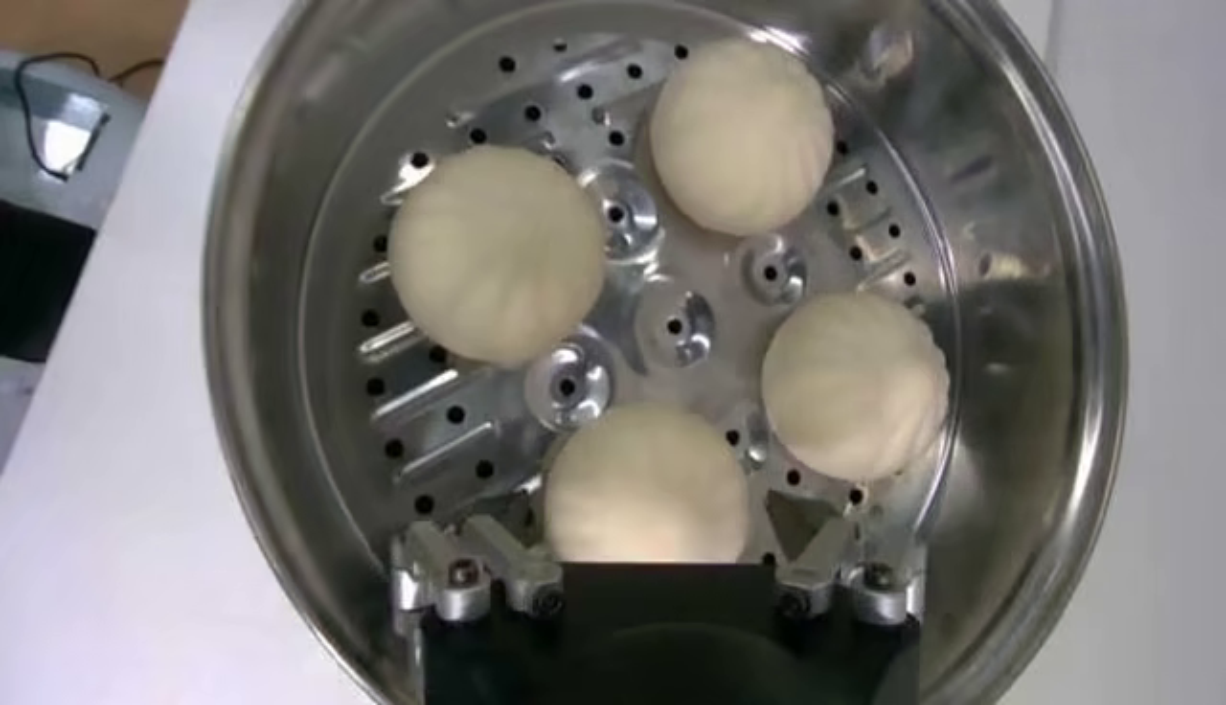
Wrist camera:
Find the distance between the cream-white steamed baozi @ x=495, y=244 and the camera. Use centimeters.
19.6 cm
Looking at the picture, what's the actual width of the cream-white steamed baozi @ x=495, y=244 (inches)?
2.8 in
